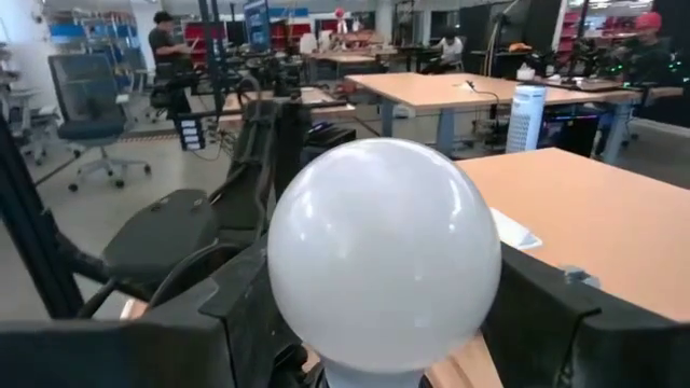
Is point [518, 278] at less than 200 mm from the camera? Yes.
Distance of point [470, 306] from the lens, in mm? ~76 mm.
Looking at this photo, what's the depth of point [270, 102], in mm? ~356 mm.
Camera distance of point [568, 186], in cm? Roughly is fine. ~87 cm.
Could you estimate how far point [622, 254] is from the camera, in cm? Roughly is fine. ~63 cm.
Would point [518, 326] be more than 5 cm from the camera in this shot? Yes.
